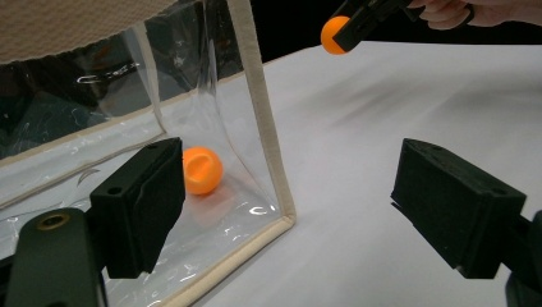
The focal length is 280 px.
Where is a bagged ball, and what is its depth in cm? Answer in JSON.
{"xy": [203, 170], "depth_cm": 23.0}
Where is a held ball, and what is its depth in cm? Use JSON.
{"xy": [332, 31], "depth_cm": 29.6}
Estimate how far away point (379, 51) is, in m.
0.579
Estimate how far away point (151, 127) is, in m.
0.393
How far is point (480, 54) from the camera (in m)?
0.483
